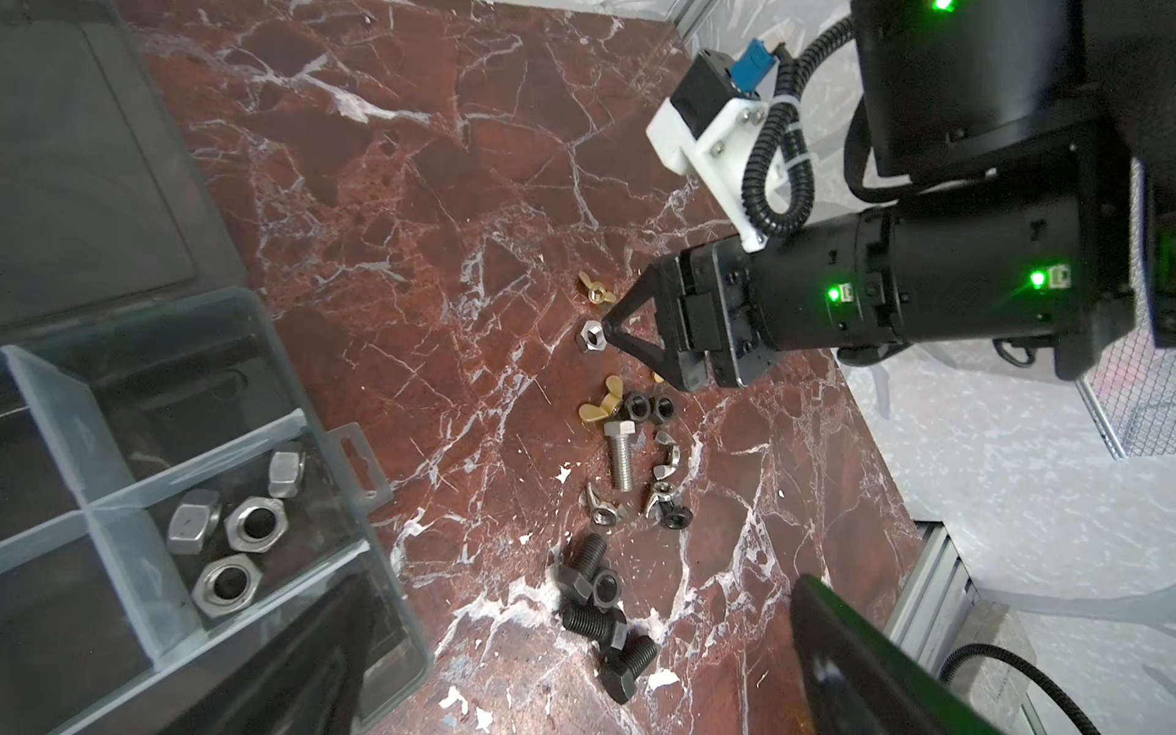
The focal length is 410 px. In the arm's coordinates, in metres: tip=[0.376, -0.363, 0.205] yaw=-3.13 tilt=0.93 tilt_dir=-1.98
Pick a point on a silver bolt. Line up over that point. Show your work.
Silver bolt: at (618, 430)
Spot straight below the gripper: (431, 560)
Error right in the image: about 0.123 m
Error up in the image: about 0.082 m
Image right, in the arm's axes = (cos(yaw), sin(yaw)) = (cos(-3.13), sin(-3.13)) = (-1.000, -0.012)
Image up, in the arm's axes = (-sin(yaw), cos(yaw)) = (0.012, -1.000)
Move = error right * image right + error up * image up = 0.123 * (-1.000, -0.012) + 0.082 * (0.012, -1.000) = (-0.122, -0.083) m
New position = tip + move = (0.376, -0.363) + (-0.122, -0.083) = (0.254, -0.446) m
Distance to move = sqrt((-0.122)^2 + (-0.083)^2) = 0.148 m
Lined up before the move (within 0.02 m)? 0.148 >= 0.02, so no
